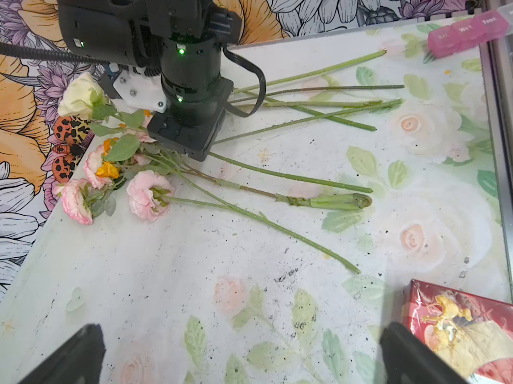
If every pixel's y were replaced by height minus y, which side would the cream rose at pixel (425, 125) land on, right or left? -> right
Suppose the arm on whichever side of the frame is closer handles the cream rose at pixel (425, 125). Is that the right-side arm? -> yes
